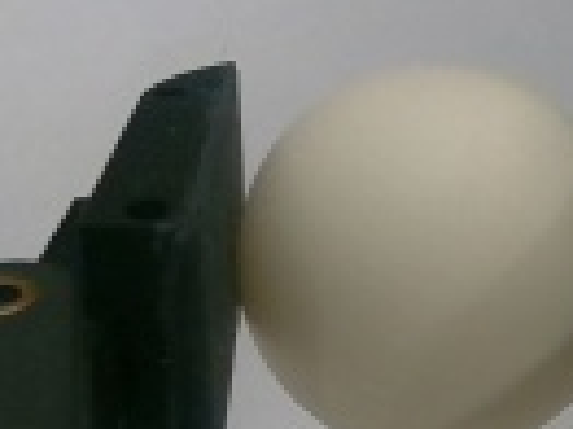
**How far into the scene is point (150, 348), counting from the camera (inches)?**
~3.3 inches

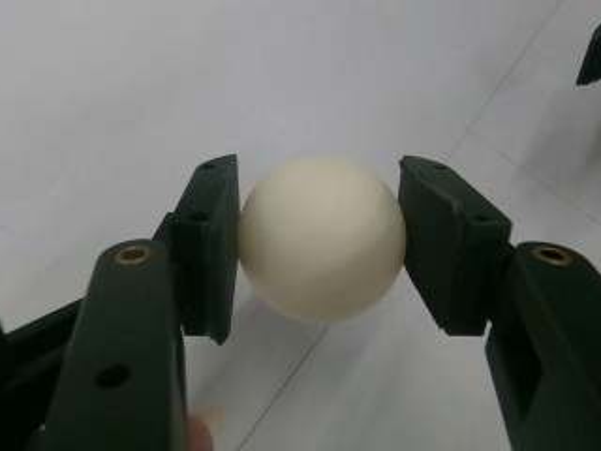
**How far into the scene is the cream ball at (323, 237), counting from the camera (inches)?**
~3.1 inches

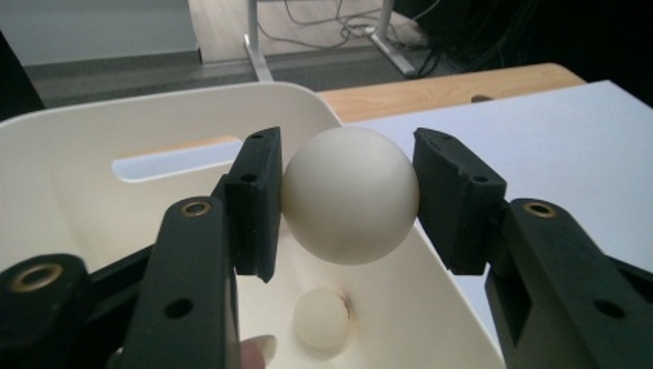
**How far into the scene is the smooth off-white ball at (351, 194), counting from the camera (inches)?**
~3.8 inches

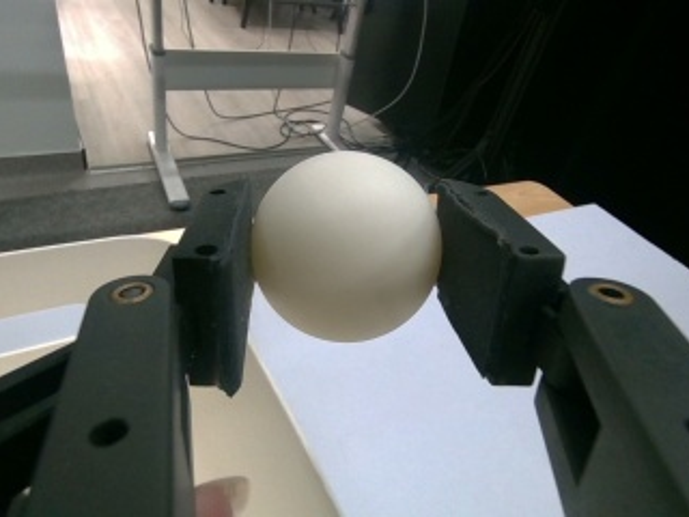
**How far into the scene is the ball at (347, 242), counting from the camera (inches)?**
~4.0 inches

